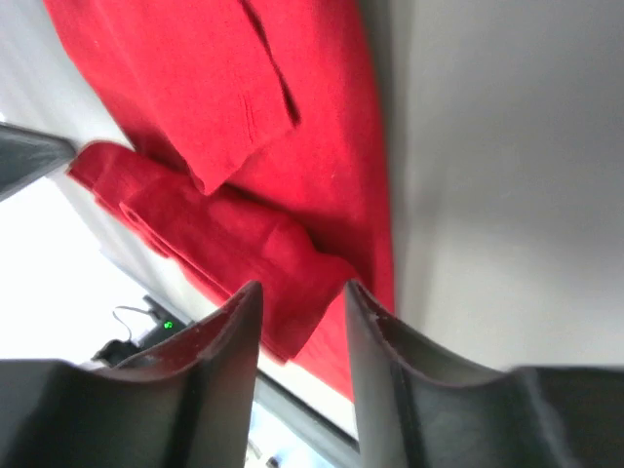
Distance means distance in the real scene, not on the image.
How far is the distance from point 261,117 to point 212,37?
0.035 metres

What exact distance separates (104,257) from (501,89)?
0.887 metres

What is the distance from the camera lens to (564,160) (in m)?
0.106

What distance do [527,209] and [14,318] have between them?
94.3 centimetres

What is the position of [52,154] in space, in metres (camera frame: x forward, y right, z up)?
(0.249, -0.171, 0.055)

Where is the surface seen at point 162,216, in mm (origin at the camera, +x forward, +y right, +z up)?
(200, -78, 11)

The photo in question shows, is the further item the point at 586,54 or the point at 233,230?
the point at 233,230

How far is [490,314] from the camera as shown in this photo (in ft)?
0.533

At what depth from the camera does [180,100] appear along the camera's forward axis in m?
0.176

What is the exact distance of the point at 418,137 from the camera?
0.132 m

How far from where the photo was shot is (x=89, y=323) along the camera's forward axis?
2.927ft

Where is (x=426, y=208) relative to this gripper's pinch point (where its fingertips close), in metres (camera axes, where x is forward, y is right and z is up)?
(0.000, 0.049, 0.032)

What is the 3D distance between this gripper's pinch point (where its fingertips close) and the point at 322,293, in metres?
0.021

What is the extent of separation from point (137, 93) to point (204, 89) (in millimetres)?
76

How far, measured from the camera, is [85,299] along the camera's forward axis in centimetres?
86.5

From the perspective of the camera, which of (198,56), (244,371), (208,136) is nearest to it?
(244,371)

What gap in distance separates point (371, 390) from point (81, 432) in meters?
0.071

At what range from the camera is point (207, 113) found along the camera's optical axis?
172 millimetres

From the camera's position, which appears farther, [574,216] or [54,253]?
[54,253]

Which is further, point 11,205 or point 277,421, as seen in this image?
point 11,205

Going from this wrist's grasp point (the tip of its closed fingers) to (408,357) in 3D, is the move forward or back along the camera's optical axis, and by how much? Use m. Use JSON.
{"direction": "back", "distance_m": 0.070}

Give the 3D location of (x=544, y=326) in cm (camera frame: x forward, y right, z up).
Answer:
(14.8, 9.1, -3.5)

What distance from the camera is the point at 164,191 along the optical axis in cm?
20.9

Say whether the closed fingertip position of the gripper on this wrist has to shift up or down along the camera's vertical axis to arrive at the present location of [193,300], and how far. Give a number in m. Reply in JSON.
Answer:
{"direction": "down", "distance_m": 0.063}

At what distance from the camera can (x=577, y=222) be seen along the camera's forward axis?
0.115 m

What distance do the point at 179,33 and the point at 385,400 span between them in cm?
15.7

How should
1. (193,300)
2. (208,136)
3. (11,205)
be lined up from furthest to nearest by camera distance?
(11,205) → (193,300) → (208,136)
